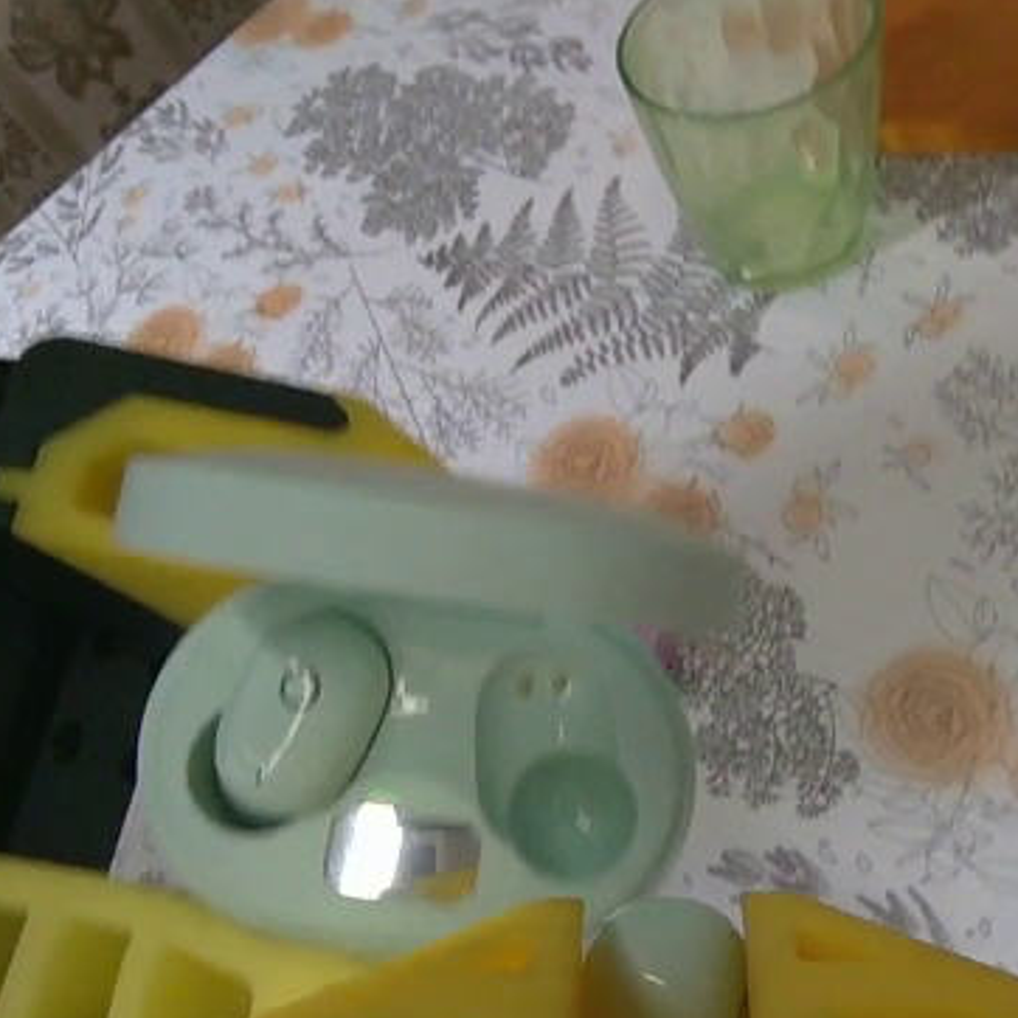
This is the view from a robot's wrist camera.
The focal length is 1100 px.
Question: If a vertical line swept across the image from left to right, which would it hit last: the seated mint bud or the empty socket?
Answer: the empty socket

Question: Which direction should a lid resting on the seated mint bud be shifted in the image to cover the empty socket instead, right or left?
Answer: right

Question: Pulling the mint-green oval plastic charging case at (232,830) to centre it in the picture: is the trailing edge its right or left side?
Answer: left

